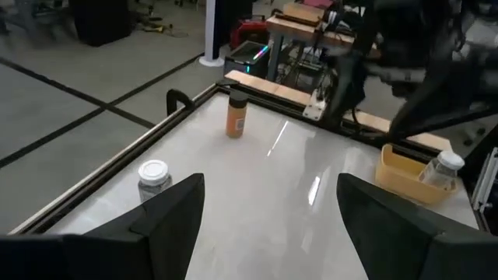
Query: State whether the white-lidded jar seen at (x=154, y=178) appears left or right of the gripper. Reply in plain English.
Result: To bring the tool in line with the white-lidded jar seen at (x=154, y=178), nudge it left.
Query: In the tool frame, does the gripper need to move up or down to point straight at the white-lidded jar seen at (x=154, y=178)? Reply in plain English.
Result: To aim directly at the white-lidded jar seen at (x=154, y=178), the end effector must shift, in its own frame, down.
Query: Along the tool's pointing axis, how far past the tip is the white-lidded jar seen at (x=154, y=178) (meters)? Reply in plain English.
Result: Along where the gripper points, the separation between its tips and the white-lidded jar seen at (x=154, y=178) is 0.242 meters.
